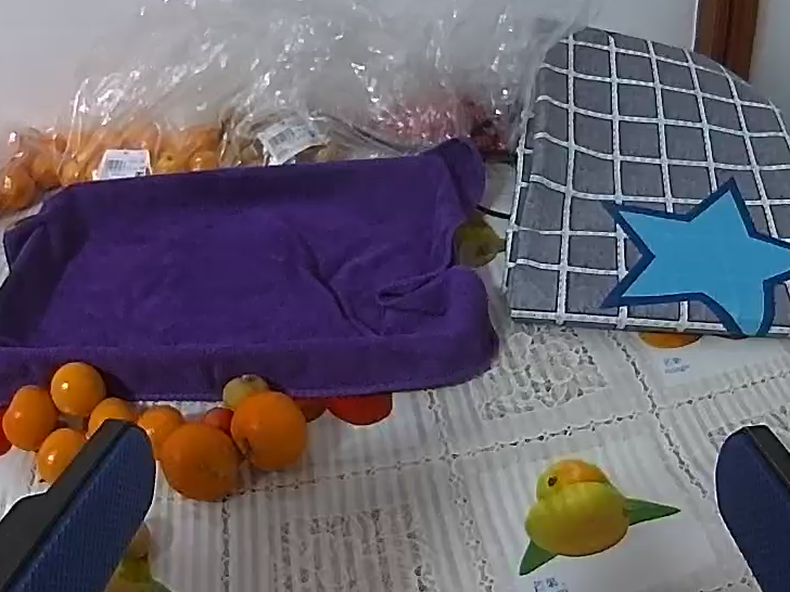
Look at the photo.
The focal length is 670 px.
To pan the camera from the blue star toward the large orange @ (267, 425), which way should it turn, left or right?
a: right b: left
b: left
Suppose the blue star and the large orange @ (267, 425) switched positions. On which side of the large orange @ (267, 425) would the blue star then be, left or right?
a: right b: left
b: left
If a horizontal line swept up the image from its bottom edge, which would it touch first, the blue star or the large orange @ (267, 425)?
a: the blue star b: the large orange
b: the large orange
